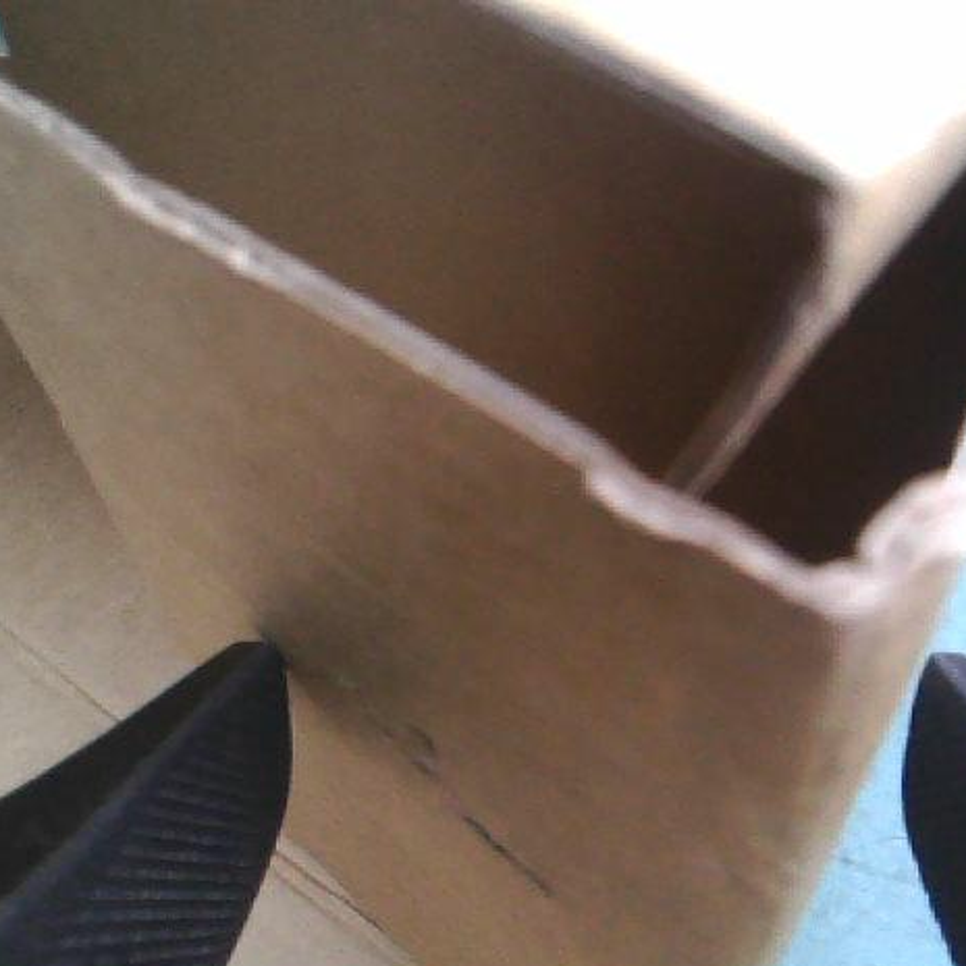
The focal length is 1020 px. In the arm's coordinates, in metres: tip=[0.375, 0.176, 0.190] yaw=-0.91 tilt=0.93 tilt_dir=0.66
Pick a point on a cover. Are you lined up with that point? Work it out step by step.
Cover: at (530, 603)
Going straight down, the gripper lands at: (590, 893)
Error right in the picture ≈ -0.006 m
Error up in the picture ≈ -0.006 m, after correcting for the viewing angle (in raw pixels, the point is above the landing spot)
Picture right, in the arm's axes = (cos(yaw), sin(yaw)) = (cos(-0.91), sin(-0.91)) = (0.614, -0.790)
Picture up, in the arm's axes = (-sin(yaw), cos(yaw)) = (0.790, 0.614)
Move = error right · picture right + error up · picture up = -0.006 · (0.614, -0.790) + (-0.006) · (0.790, 0.614) = (-0.008, 0.001) m
New position = tip + move = (0.375, 0.176) + (-0.008, 0.001) = (0.367, 0.177) m
Length of the move = √((-0.008)² + 0.001²) = 0.008 m
Lined up (within 0.02 m)? 0.008 < 0.02, so yes
